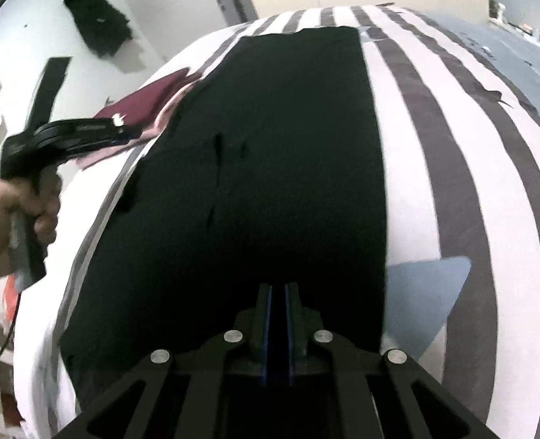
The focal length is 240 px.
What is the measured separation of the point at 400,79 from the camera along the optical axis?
0.775ft

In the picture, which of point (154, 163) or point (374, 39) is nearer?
point (154, 163)

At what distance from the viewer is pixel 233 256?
6.32 inches

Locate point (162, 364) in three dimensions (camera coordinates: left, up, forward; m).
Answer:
(0.036, -0.047, 0.061)

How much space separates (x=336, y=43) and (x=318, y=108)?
0.237 metres

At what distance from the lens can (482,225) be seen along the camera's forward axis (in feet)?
0.393

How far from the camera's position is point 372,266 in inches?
5.21

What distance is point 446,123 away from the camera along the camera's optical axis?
17.7cm

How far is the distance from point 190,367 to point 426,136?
240mm

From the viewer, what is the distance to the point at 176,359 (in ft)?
0.224

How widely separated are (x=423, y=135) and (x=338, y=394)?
8.62 inches

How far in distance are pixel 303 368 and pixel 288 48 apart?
468 millimetres

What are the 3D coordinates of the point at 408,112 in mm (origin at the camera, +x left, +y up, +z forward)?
(-142, 113, 198)

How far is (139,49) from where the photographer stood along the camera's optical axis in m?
1.643

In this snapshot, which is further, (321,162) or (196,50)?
(196,50)

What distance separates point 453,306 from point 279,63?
0.382 meters

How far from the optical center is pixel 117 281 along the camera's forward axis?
0.175 metres

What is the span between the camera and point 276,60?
0.331m

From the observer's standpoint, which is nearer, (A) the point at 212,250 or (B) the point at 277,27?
(A) the point at 212,250

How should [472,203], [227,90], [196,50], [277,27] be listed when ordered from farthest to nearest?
[196,50], [277,27], [227,90], [472,203]

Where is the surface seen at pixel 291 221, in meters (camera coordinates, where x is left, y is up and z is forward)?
(-0.015, -0.001, 0.163)

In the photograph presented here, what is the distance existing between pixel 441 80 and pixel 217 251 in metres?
0.347

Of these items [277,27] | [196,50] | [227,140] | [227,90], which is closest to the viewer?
[227,140]
